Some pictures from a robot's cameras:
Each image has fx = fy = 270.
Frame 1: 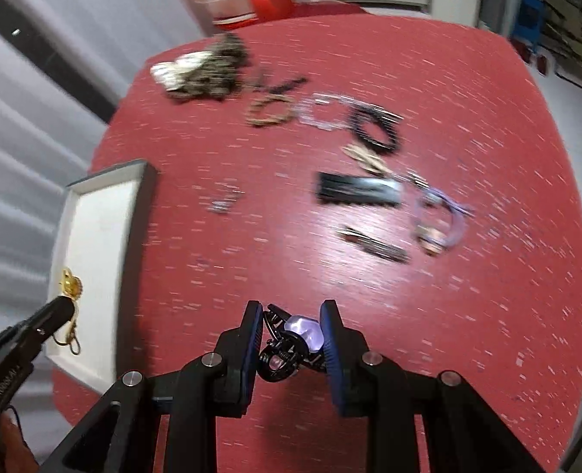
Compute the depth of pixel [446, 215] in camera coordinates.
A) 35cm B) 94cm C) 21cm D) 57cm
C) 21cm

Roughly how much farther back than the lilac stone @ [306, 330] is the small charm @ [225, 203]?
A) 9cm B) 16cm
B) 16cm

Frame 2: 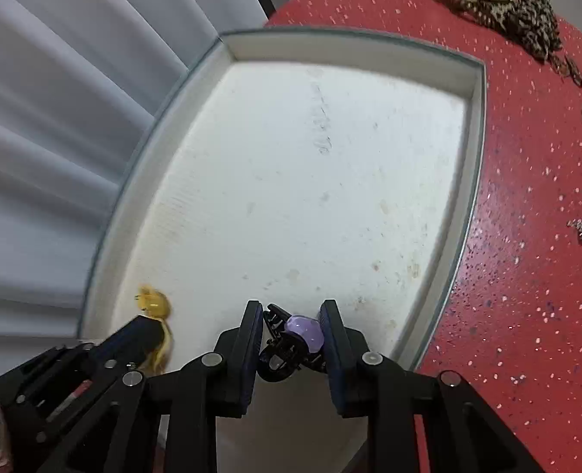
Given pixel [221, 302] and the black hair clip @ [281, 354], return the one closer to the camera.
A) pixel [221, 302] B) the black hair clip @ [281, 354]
B) the black hair clip @ [281, 354]

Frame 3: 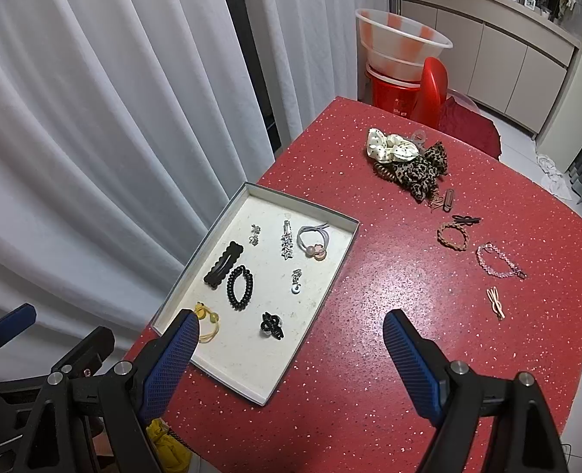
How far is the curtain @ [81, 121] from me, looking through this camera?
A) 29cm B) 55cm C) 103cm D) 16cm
A) 29cm

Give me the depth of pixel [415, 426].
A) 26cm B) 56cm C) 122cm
A) 26cm

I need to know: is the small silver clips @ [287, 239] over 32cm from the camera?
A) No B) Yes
B) Yes

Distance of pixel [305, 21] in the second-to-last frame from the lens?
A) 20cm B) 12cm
A) 20cm

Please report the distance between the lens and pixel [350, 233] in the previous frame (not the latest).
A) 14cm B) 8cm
A) 14cm

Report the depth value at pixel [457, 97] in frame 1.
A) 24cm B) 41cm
A) 24cm

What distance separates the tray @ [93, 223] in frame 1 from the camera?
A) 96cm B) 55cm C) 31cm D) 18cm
C) 31cm

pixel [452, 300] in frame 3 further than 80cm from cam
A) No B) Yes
A) No

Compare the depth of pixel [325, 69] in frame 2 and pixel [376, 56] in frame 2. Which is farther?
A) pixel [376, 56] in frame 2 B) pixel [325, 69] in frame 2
B) pixel [325, 69] in frame 2

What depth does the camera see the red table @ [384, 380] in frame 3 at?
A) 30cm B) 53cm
A) 30cm

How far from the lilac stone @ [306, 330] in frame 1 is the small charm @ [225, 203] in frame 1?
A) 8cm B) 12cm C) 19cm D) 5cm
C) 19cm

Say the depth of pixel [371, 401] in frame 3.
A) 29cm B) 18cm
A) 29cm

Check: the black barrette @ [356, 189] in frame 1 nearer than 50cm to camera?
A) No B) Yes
B) Yes

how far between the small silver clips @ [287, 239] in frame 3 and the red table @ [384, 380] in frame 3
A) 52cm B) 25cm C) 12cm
B) 25cm

